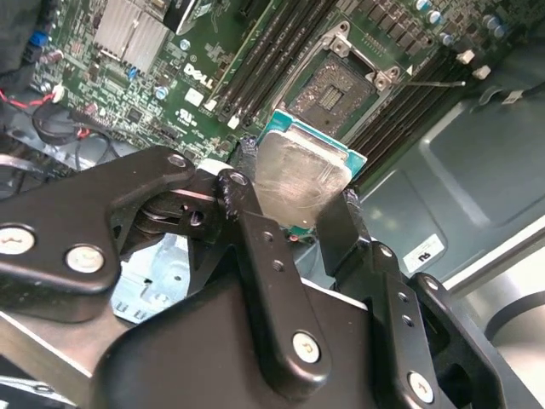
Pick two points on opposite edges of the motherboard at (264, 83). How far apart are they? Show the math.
Actual size ≈ 36.8 cm
Opposite edges: (33, 83), (471, 83)
Apparent size = 471 - 33 = 438 px
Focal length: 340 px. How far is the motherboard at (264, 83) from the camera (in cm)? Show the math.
Distance = focal length · actual size / apparent size = 340 · 36.8 / 438 = 28.6 cm
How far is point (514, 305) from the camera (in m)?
0.33
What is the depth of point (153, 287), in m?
0.31
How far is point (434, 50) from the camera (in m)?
0.27
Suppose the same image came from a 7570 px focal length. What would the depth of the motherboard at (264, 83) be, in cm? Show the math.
Distance = focal length · actual size / apparent size = 7570 · 36.8 / 438 = 636.0 cm
